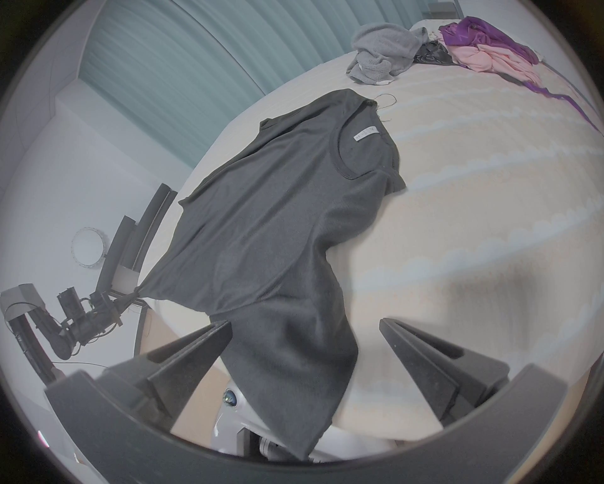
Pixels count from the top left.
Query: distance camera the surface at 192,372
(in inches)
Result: 2.0 in
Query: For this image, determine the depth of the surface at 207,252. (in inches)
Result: 9.7 in
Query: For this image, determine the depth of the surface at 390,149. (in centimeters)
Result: 14.6 cm
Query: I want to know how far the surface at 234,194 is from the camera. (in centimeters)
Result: 28.5 cm
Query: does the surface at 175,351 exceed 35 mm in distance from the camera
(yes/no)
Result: Yes
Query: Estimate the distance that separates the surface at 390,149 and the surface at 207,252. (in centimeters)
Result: 29.3 cm
